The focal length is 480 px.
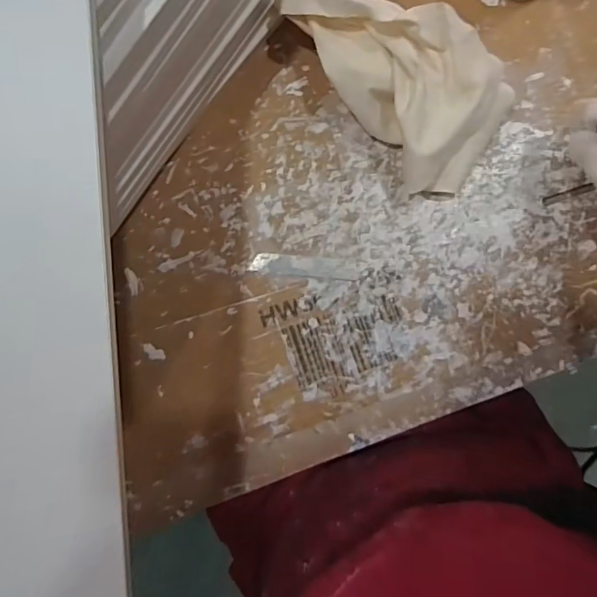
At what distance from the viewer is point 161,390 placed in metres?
0.428

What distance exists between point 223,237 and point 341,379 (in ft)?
0.525

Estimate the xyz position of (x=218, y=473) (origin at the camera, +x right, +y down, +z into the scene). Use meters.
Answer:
(-0.067, 0.145, 0.433)

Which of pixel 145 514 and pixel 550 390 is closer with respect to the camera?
pixel 145 514

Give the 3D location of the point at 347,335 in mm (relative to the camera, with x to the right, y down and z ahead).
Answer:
(43, 30, 419)

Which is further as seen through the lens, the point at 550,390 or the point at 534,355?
the point at 550,390

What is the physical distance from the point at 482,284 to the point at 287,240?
0.175 m

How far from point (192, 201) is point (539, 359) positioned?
0.335m

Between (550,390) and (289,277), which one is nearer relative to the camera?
(289,277)

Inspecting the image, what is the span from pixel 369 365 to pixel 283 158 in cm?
19.6

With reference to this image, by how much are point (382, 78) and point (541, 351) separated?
0.271m

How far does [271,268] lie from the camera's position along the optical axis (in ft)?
1.383

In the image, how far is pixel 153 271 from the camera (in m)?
0.423

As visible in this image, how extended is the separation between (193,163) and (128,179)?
0.207 feet

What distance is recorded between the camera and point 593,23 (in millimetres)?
387

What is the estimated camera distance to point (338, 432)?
16.91 inches

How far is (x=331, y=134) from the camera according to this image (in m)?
0.412

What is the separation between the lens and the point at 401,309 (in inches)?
16.38

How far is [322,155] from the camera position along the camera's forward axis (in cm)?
41.3

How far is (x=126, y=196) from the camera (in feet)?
1.289

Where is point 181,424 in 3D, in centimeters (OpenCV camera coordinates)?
(-9.9, 10.4, 42.9)
